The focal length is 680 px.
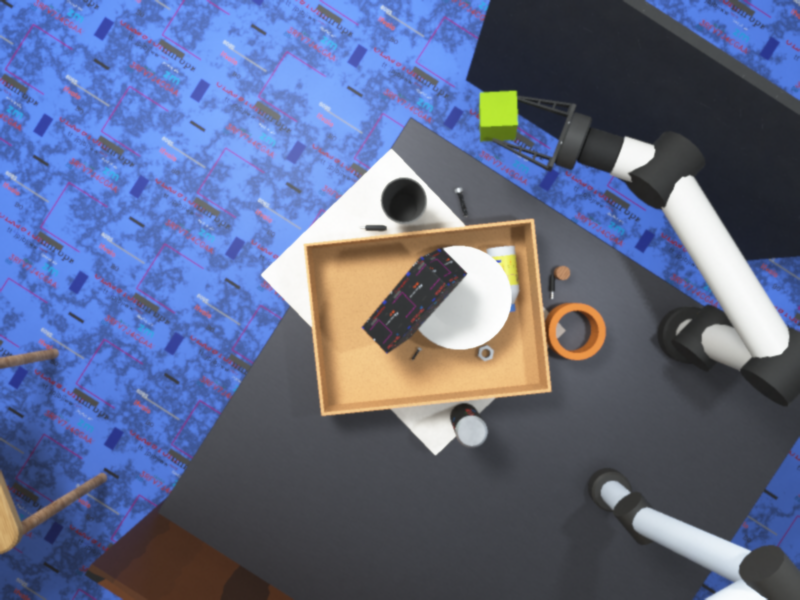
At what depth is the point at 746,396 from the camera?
1252 mm

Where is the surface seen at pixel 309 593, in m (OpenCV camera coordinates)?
(-0.168, 0.544, 1.261)

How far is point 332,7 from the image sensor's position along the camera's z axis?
1916mm

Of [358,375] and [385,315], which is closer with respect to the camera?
[385,315]

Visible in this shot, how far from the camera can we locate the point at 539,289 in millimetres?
1174

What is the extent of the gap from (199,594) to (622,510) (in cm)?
69.2

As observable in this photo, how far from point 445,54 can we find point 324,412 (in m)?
1.183

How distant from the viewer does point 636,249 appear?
6.315 feet

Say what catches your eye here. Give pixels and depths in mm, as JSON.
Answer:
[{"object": "plate", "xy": [471, 303], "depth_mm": 1209}]

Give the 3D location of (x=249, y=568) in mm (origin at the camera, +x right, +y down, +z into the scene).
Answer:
(-279, 498, 1260)

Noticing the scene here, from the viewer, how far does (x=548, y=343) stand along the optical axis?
1.232 m

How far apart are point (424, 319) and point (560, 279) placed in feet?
0.890

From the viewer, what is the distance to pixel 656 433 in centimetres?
125.4

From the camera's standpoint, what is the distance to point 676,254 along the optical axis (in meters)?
1.925

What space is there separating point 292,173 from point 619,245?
94.8 cm

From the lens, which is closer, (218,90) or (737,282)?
(737,282)

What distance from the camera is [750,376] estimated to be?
98.2 centimetres

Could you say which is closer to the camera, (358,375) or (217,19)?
(358,375)
